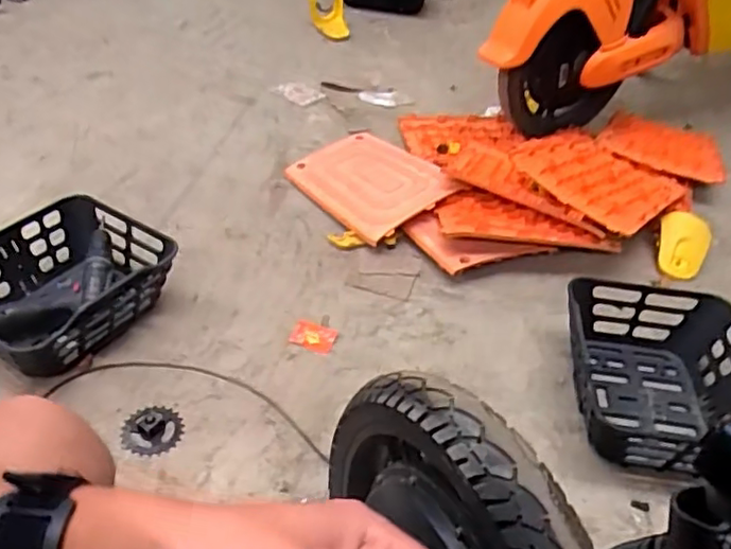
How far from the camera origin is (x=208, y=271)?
49.05 inches

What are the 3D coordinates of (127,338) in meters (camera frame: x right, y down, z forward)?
(-0.388, 0.105, 1.052)

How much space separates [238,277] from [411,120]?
684 millimetres

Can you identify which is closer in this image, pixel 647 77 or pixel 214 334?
pixel 214 334

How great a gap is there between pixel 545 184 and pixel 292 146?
598 millimetres

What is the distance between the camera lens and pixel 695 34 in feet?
5.53

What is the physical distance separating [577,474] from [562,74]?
949mm

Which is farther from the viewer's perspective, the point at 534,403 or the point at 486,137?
the point at 486,137

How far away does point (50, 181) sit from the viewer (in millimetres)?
1416

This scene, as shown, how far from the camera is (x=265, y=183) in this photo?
1428 mm

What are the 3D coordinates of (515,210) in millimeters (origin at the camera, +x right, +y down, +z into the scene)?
(292, -123, 1342)

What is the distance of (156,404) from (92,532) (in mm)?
736

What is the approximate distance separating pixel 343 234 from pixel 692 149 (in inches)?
34.39

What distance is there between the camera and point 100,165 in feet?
4.74

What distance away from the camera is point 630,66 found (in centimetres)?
156.0

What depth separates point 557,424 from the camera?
39.38 inches

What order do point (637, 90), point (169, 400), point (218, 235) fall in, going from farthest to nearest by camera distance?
point (637, 90) → point (218, 235) → point (169, 400)

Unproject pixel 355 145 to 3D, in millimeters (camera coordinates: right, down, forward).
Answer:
(-23, -285, 1509)

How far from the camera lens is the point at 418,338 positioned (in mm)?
1119

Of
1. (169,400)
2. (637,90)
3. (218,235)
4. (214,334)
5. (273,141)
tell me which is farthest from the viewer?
(637,90)

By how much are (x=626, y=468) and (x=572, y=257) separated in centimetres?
52.3

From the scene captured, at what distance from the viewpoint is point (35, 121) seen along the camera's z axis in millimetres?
1541

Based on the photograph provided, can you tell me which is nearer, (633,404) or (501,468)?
(501,468)
